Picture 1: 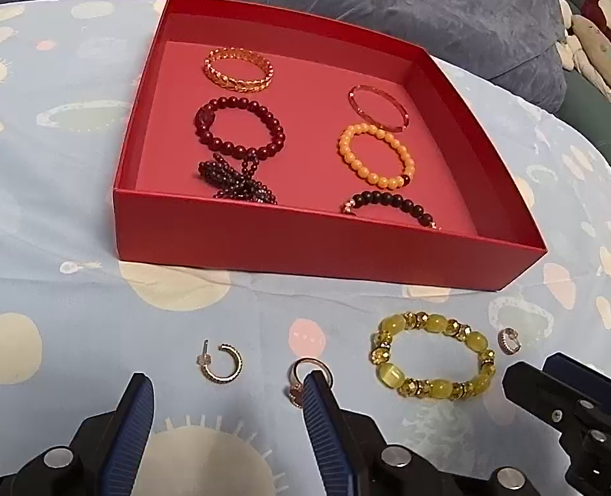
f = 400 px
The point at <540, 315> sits twenty-six centimetres from the camera.
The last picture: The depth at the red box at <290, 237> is eighteen centimetres.
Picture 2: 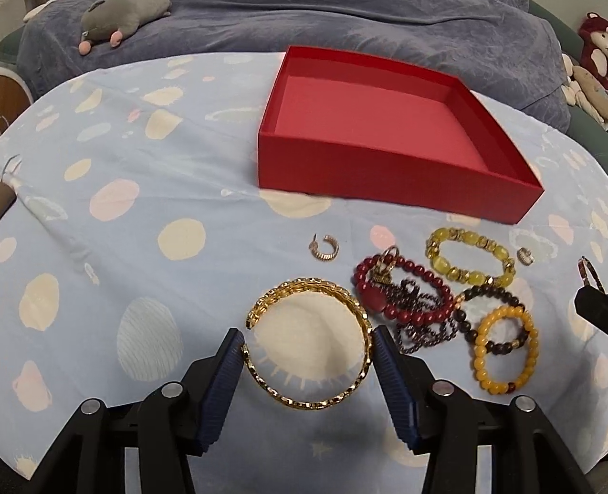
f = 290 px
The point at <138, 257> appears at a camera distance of seventeen centimetres.
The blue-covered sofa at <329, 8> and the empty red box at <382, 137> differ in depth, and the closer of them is the empty red box.
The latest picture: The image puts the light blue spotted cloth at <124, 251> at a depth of eighteen centimetres.
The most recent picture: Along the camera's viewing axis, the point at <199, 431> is six centimetres out.
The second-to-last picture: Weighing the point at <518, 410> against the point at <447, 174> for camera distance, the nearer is the point at <518, 410>.
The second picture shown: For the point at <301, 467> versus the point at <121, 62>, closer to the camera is the point at <301, 467>.
